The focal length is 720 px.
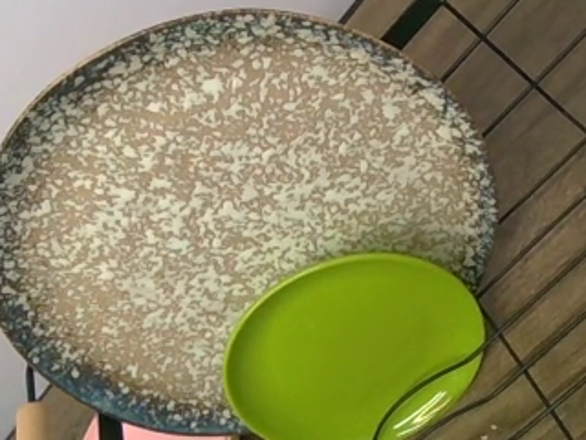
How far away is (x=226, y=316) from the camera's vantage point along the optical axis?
423 millimetres

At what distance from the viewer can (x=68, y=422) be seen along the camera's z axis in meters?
0.769

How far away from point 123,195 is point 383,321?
0.162 meters

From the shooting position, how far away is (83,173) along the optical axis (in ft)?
1.161

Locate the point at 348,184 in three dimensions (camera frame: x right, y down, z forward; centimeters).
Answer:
(3.0, -2.0, 38.5)

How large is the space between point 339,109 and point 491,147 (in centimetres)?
17.1

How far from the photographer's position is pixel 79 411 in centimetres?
75.9

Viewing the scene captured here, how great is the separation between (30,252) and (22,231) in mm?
13

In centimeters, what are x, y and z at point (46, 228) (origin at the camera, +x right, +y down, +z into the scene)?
(-12.6, 0.4, 36.7)

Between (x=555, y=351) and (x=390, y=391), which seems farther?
(x=390, y=391)

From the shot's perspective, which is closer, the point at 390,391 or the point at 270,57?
the point at 270,57

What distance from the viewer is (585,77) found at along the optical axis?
1.469ft

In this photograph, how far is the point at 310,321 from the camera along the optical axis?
403 mm

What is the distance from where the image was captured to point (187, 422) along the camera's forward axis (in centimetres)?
45.4

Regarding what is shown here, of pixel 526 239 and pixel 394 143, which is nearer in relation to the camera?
pixel 394 143

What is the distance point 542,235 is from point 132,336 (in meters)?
0.245

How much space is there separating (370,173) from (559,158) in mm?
139

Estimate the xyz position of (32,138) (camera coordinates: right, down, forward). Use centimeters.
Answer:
(-12.0, -3.8, 33.0)

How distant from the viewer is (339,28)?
319mm

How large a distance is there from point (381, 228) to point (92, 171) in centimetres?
16.1

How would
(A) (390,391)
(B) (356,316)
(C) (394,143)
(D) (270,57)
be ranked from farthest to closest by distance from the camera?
(A) (390,391) → (B) (356,316) → (C) (394,143) → (D) (270,57)

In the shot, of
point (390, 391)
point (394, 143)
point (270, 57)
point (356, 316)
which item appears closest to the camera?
point (270, 57)

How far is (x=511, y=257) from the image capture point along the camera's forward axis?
0.444 m
